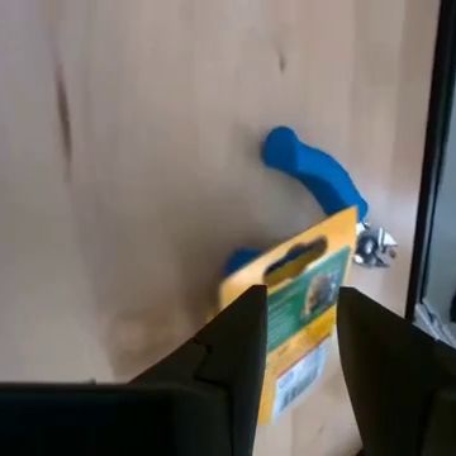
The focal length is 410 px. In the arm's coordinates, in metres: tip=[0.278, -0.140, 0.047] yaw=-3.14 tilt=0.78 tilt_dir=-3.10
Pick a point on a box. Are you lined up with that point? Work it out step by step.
Box: at (303, 318)
Where the gripper would land if lowered straight down: (173, 247)
Offset right in the image ≈ 0.038 m
Offset up in the image ≈ -0.033 m
Image right, in the arm's axes = (cos(yaw), sin(yaw)) = (cos(-3.14), sin(-3.14)) = (-1.000, -0.002)
Image up, in the arm's axes = (-sin(yaw), cos(yaw)) = (0.002, -1.000)
Move = offset right × image right + offset up × image up = 0.038 × (-1.000, -0.002) + (-0.033) × (0.002, -1.000) = (-0.038, 0.033) m
Target = tip + move = (0.278, -0.140) + (-0.038, 0.033) = (0.240, -0.107) m
Length of the move = √((-0.038)² + 0.033²) = 0.050 m
Lined up (within 0.02 m)? 0.050 ≥ 0.02, so no
